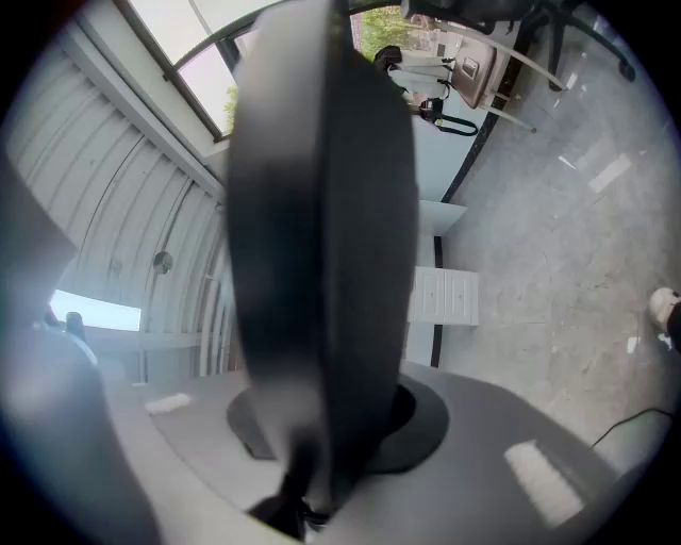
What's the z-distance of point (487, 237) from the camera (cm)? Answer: About 97.8 cm.
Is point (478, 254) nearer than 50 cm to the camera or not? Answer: No.
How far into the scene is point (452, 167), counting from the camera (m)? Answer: About 1.149 m.
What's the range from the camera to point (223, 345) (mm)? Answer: About 1769 mm.
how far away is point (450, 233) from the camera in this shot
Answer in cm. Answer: About 153.2 cm.
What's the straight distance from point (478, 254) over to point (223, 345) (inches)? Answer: About 117.5 in.
